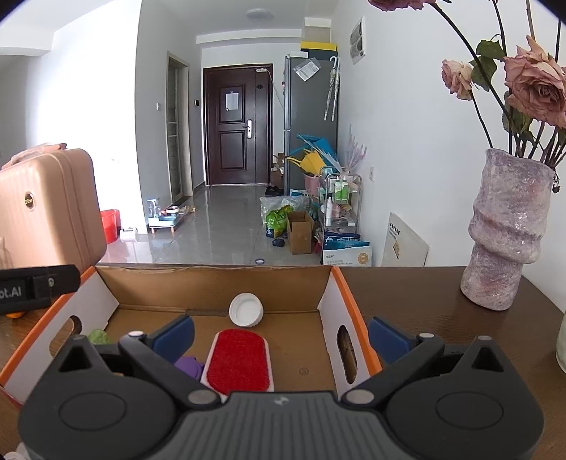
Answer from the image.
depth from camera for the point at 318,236 2.09 m
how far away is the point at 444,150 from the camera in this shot 0.82 m
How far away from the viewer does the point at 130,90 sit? 2.04 m
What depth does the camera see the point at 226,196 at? 3.98 m
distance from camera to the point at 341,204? 1.85 m
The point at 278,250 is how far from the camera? 2.31 m
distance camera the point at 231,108 4.18 m
